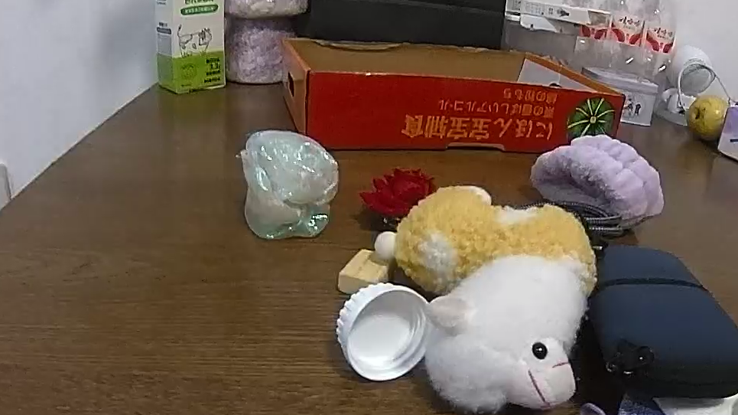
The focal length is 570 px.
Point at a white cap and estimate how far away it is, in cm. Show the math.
Position in the image: (385, 331)
Endpoints: (375, 380), (387, 282)
Span in pixels = sqrt((387 - 375)**2 + (380 - 282)**2) = 99 px
Real span ~ 4.2 cm
Distance from the camera = focal length * real span / span in pixels = 570 * 4.2 / 99 = 24.2 cm
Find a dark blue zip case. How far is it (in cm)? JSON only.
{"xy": [664, 326], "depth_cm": 22.5}
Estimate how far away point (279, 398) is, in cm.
22.7
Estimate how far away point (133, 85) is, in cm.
79.7
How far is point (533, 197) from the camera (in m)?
0.440
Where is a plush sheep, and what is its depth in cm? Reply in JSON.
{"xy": [503, 299], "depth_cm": 22.1}
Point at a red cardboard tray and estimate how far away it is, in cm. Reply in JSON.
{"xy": [442, 108], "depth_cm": 48.9}
